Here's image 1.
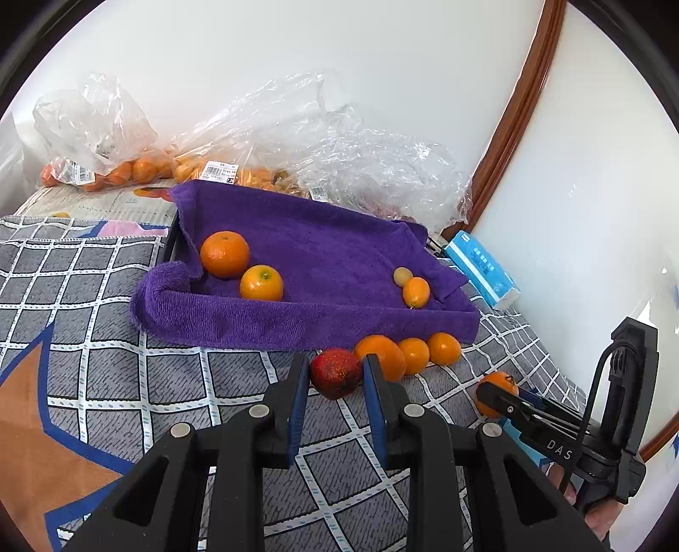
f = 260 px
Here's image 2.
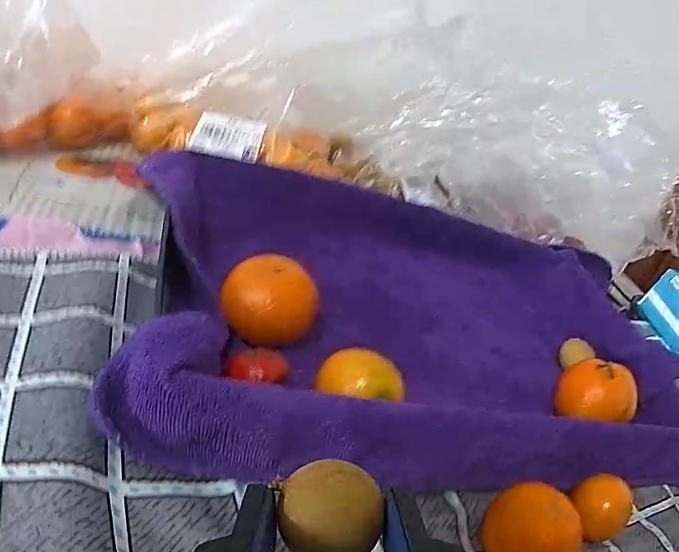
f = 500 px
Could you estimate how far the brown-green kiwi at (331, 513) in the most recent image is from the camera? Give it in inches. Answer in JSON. {"estimate_in": 4}
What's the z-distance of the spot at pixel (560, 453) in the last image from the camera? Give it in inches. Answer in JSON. {"estimate_in": 8}
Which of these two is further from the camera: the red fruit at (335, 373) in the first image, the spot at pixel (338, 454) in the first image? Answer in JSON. {"estimate": "spot at pixel (338, 454) in the first image"}
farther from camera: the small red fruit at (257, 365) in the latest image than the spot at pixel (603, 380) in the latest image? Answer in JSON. {"estimate": false}
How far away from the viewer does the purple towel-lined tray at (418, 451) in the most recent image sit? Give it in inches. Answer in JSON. {"estimate_in": 7}
